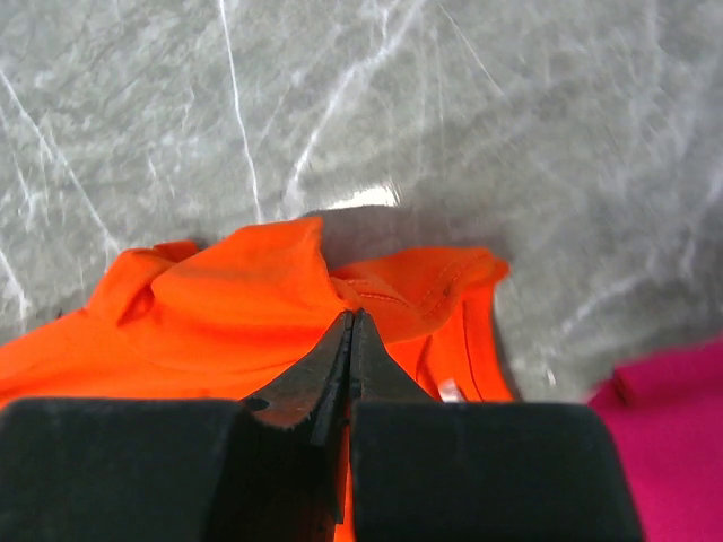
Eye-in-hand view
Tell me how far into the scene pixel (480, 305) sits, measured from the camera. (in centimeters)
24.8cm
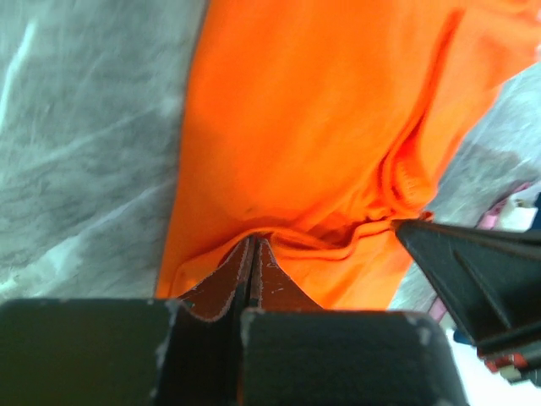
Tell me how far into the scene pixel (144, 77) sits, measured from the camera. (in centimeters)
10.4cm
